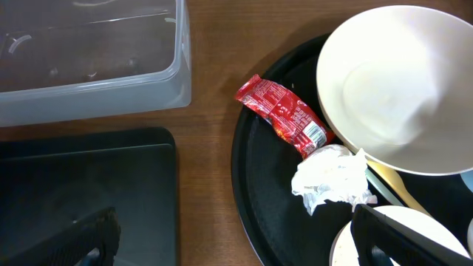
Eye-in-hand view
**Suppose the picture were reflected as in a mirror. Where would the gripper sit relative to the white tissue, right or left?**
Right.

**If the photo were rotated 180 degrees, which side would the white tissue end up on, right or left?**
Left.

